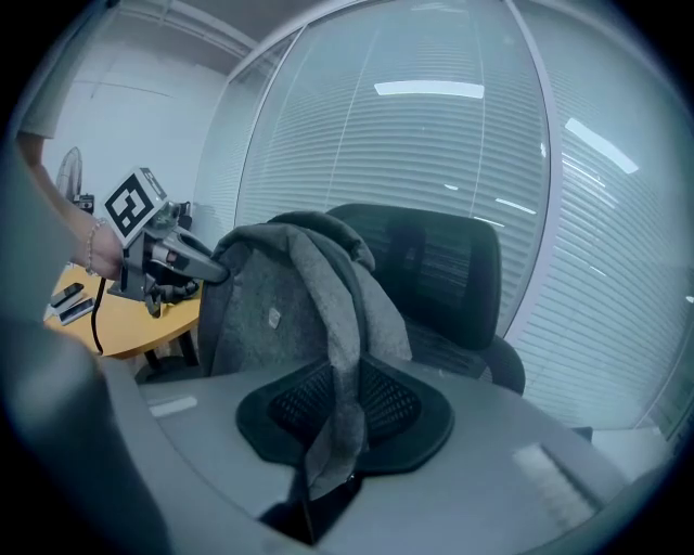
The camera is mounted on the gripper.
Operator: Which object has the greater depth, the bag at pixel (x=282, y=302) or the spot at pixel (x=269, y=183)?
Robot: Comparing the spot at pixel (x=269, y=183) and the bag at pixel (x=282, y=302), the more distant object is the spot at pixel (x=269, y=183).
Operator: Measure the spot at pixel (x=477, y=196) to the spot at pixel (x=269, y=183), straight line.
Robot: The straight-line distance between the spot at pixel (x=477, y=196) and the spot at pixel (x=269, y=183) is 26.6 inches.
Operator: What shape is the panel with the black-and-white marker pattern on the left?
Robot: The marker panel is square.
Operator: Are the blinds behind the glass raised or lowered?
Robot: They are lowered
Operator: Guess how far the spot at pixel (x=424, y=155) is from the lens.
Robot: In camera coordinates, the spot at pixel (x=424, y=155) has a depth of 11.9 inches.
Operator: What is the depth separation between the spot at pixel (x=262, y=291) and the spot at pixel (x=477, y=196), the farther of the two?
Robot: Seen from the camera, the spot at pixel (x=477, y=196) lies further off than the spot at pixel (x=262, y=291) by about 4.2 inches.
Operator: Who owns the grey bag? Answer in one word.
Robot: Unknown
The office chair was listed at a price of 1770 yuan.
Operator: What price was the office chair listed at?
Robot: The office chair was listed at 1770 yuan.
